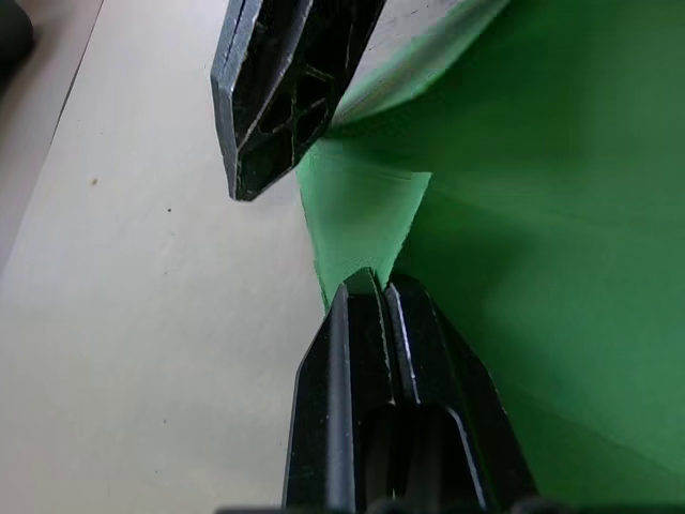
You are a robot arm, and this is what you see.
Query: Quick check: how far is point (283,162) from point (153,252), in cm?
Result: Around 8.8 cm.
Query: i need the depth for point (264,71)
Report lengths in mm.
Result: Around 96 mm.
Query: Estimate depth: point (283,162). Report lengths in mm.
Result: Around 111 mm.
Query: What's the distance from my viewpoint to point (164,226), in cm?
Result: Around 17.1 cm.
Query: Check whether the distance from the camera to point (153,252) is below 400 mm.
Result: Yes.
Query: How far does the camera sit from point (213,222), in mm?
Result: Around 156 mm.
